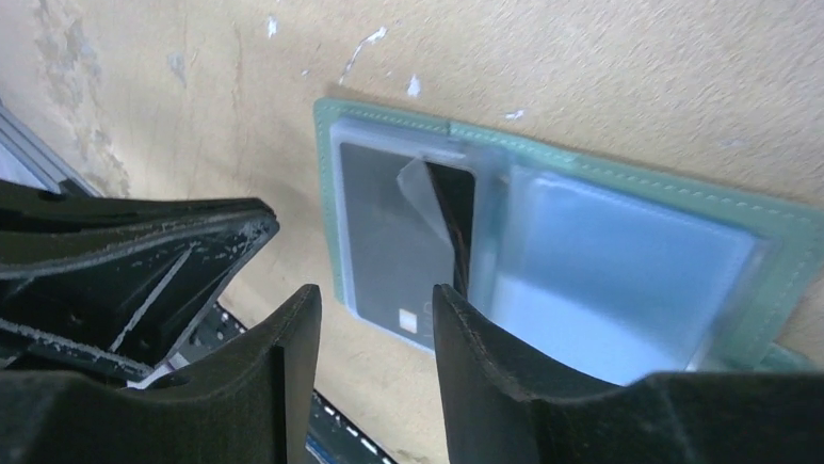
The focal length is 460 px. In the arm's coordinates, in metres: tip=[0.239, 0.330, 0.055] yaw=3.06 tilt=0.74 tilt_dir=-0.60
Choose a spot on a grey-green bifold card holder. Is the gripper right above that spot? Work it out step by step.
Grey-green bifold card holder: pixel (643, 269)
Where the gripper would land: (425, 254)
Offset right in the image ≈ 0.068 m
Offset up in the image ≈ 0.020 m (measured in the arm's xy plane; from this camera angle, the point appears below the landing spot)
Image right, in the arm's axes = (cos(yaw), sin(yaw)) = (cos(3.06), sin(3.06)) = (-0.997, 0.082)
Image up, in the arm's axes = (-sin(yaw), cos(yaw)) = (-0.082, -0.997)
Move = offset right · image right + offset up · image up = 0.068 · (-0.997, 0.082) + 0.020 · (-0.082, -0.997) = (-0.069, -0.014) m
New position = tip + move = (0.239, 0.330) + (-0.069, -0.014) = (0.170, 0.316) m
Distance to move = √((-0.069)² + (-0.014)²) = 0.070 m
Lined up (within 0.02 m)? 0.070 ≥ 0.02, so no
